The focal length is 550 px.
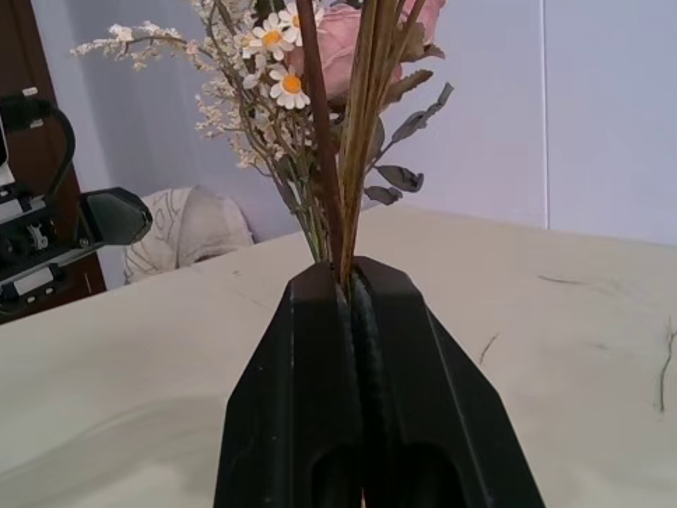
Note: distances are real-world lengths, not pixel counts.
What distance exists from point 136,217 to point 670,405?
1.106ft

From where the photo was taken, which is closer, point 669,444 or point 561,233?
point 669,444

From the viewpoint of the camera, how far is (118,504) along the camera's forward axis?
0.33 metres

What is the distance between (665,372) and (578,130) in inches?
13.02

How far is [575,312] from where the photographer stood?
48.2 cm

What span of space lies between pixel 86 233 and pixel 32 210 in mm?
33

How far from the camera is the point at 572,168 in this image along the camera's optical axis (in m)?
0.65

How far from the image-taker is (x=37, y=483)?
13.94 inches

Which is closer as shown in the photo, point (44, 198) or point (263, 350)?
point (263, 350)

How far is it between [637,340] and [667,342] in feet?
0.07

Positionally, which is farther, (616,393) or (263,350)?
(616,393)

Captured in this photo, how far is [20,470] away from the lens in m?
0.37

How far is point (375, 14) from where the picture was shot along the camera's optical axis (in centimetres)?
9.2

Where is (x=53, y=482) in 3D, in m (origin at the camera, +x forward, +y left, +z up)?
(0.354, 0.192, -0.154)

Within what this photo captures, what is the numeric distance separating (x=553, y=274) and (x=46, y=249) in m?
0.47

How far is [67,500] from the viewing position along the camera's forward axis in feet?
1.10

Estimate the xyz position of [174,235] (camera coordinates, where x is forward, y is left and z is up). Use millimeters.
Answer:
(1233, 377, 41)

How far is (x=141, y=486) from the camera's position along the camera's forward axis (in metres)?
0.34

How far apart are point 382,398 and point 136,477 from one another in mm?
341

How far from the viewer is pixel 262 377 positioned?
0.226 ft

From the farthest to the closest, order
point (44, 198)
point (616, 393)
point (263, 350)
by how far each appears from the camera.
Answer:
point (616, 393), point (44, 198), point (263, 350)

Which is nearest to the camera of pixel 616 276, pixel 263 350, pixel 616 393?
pixel 263 350

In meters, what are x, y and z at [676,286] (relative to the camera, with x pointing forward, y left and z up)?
(0.503, -0.297, -0.029)
